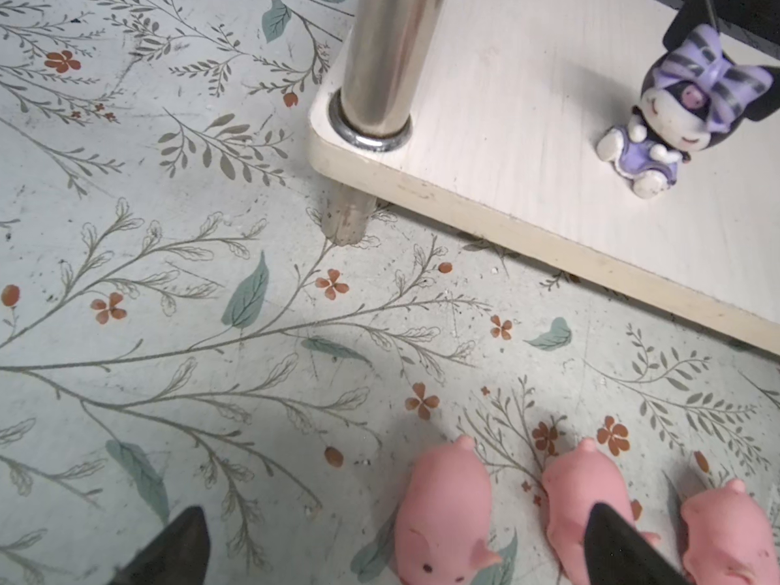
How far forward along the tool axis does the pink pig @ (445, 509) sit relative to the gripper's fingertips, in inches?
Around 1.5 in
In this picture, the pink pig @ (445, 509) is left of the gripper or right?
Right
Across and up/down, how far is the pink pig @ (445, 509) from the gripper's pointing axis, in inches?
0.7 in to the right and 1.6 in down
